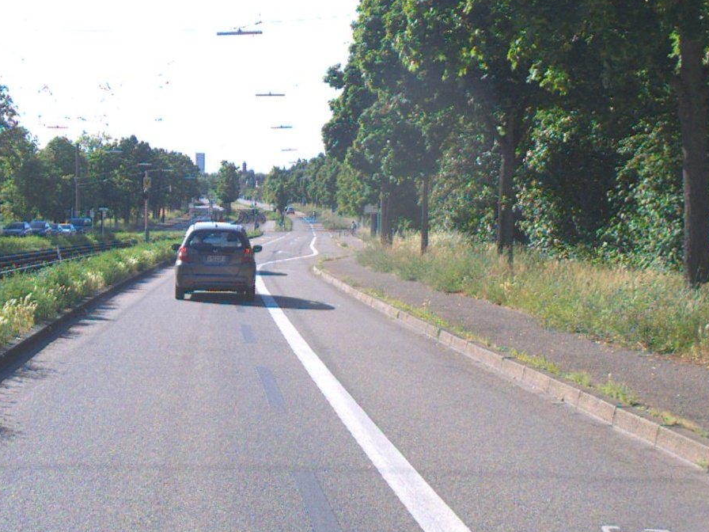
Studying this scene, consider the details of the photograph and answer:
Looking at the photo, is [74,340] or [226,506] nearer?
[226,506]

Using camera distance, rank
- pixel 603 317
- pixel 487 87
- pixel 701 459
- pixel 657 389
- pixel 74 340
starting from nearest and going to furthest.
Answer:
pixel 701 459 → pixel 657 389 → pixel 74 340 → pixel 603 317 → pixel 487 87

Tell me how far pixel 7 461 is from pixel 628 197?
91.6ft

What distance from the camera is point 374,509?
7157mm

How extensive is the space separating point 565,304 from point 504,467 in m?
11.5

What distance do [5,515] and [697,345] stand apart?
9.99 metres

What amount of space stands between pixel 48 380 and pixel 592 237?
26936mm

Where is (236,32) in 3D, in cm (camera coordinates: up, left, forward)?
(775, 410, 4418)

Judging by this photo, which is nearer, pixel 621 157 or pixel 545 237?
pixel 621 157

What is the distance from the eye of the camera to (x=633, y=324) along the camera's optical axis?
16188mm

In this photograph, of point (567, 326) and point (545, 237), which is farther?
point (545, 237)

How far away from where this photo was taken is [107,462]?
316 inches

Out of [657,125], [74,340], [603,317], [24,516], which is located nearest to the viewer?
[24,516]

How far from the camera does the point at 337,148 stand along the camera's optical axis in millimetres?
52379

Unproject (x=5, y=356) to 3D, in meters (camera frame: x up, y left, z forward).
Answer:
(-0.92, 3.69, 13.26)

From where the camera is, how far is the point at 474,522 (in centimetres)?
686

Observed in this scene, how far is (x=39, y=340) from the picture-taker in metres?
15.9

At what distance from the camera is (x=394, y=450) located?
8.96 metres

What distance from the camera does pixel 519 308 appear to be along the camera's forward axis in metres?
22.5

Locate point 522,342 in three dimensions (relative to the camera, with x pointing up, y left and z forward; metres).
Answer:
(-0.91, -2.10, 16.43)

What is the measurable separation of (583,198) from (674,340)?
22148mm

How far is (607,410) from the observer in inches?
440

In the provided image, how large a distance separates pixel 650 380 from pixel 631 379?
0.17 m
